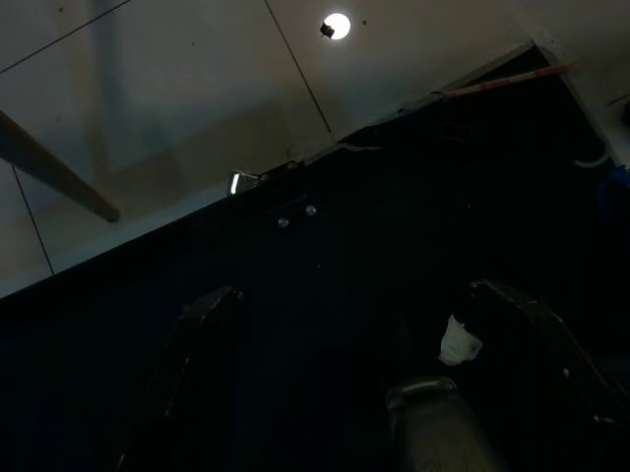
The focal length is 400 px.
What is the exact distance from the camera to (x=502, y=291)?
0.346 ft

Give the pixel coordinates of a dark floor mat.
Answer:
(335, 246)

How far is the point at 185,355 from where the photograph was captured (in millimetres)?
81

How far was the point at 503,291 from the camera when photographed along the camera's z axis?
0.345 feet
